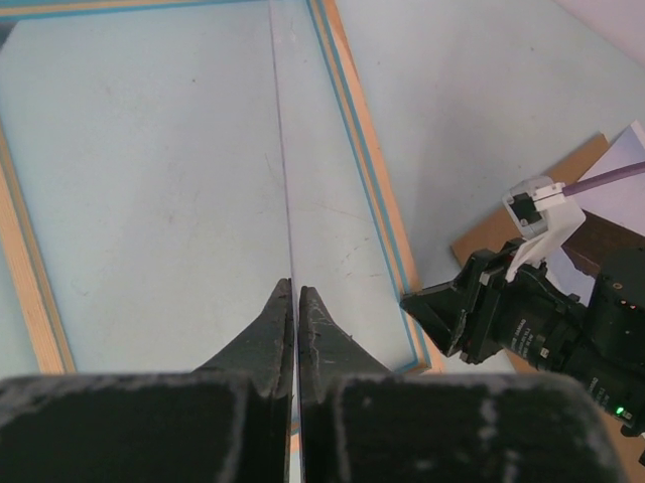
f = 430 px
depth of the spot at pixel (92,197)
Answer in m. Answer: The camera is 0.352 m from the spot at pixel (92,197).
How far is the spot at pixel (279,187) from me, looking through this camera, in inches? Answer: The camera is 16.4 in from the spot at pixel (279,187).
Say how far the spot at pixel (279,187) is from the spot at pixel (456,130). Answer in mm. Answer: Just about 227 mm.
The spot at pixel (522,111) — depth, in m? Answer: Close to 0.547 m.
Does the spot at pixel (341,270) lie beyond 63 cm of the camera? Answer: Nope.
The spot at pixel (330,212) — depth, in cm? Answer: It's roughly 43.3 cm from the lens.
